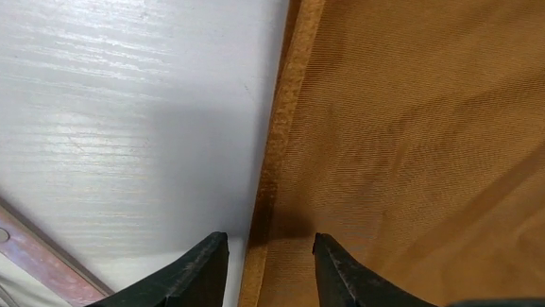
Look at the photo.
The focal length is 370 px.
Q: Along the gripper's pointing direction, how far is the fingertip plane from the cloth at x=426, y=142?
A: 2.7 cm
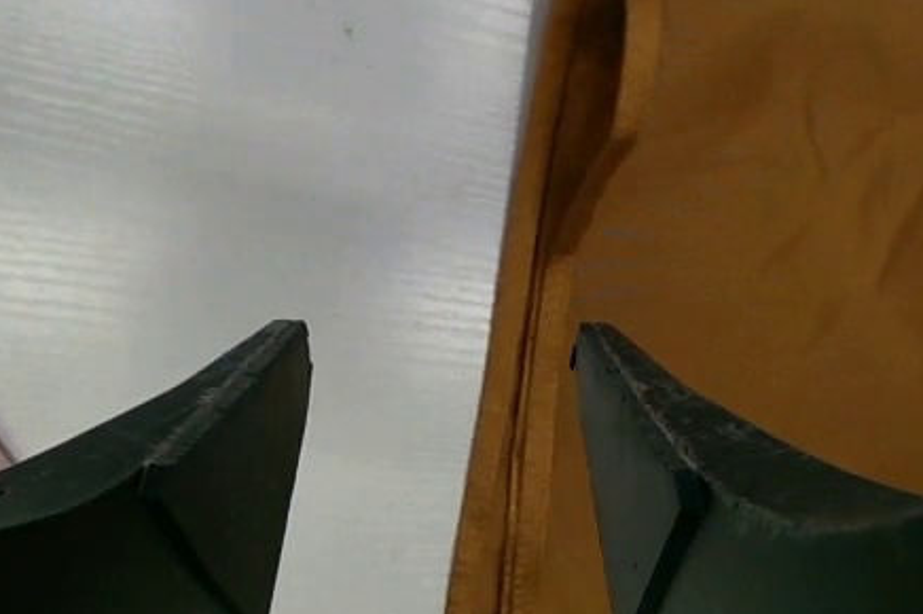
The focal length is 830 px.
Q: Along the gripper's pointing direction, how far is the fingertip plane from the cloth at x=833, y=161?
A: 9.0 cm
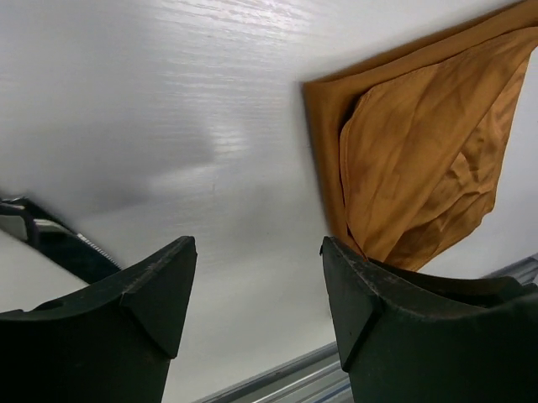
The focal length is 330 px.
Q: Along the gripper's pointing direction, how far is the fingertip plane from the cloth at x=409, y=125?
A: 11.5 cm
